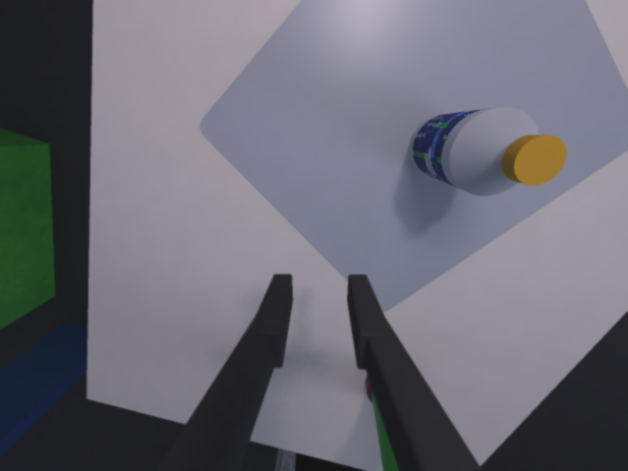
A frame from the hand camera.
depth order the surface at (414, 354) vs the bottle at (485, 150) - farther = the surface at (414, 354)
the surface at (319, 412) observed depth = 48.9 centimeters
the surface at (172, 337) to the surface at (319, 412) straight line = 29.2 centimeters
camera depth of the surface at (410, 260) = 36.8 centimeters
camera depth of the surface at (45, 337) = 137.2 centimeters
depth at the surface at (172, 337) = 43.8 centimeters
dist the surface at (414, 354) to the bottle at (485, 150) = 35.0 centimeters
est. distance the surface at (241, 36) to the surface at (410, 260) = 33.2 centimeters
